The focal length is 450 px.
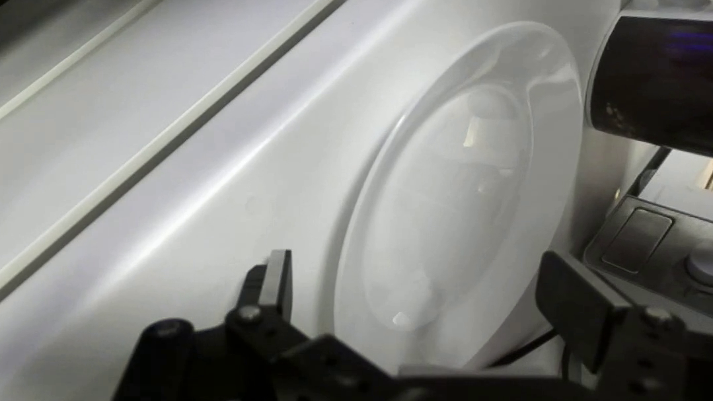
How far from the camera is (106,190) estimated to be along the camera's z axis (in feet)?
0.551

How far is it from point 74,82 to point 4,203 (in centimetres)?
11.4

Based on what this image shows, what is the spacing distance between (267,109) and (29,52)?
1.138 feet

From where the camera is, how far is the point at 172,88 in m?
0.204

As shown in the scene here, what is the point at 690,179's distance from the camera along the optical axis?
0.421m

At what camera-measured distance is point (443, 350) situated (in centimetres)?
28.1

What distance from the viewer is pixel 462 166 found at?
8.80 inches

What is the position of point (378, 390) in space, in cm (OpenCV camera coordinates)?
(0.4, 3.5, 8.2)

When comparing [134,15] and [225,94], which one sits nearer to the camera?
[225,94]

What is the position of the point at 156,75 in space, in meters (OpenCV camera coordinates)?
(-0.101, -0.063, 0.224)

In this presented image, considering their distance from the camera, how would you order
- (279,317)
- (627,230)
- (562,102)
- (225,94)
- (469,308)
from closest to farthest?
(279,317) < (225,94) < (562,102) < (469,308) < (627,230)

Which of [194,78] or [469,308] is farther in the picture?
[469,308]

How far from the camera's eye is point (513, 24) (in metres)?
0.188

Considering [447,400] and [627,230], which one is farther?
[627,230]

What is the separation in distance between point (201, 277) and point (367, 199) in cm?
6.9

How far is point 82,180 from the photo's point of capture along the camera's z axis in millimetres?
176

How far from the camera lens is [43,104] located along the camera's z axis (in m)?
0.272

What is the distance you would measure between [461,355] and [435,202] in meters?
0.132

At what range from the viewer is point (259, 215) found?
15.0cm

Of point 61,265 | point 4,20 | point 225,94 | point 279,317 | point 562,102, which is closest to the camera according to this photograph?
point 279,317

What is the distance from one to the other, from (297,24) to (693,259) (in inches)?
12.43

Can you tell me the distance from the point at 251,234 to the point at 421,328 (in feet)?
0.455

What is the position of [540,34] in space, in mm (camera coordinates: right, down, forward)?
(79, -71, 202)
